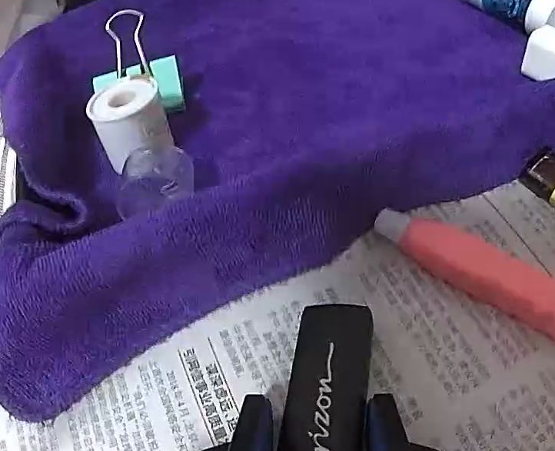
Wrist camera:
Measured from the camera, the closer of the newspaper at (516, 449) and the surface at (257, 31) is the newspaper at (516, 449).
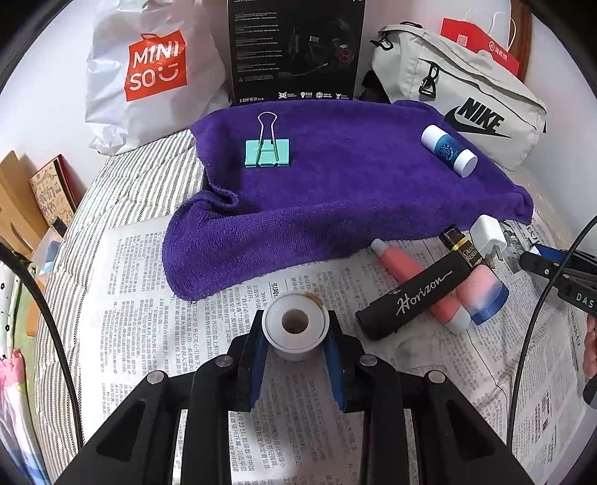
Measured from the camera, the closer of the purple towel at (336, 187) and the white tape roll at (295, 323) is the white tape roll.
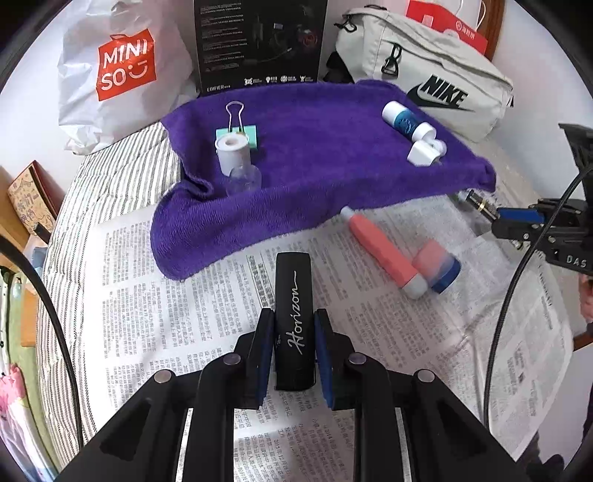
Measured from the camera, the closer of the black lighter marked Horizon at (293, 296) and the newspaper at (207, 296) is the black lighter marked Horizon.
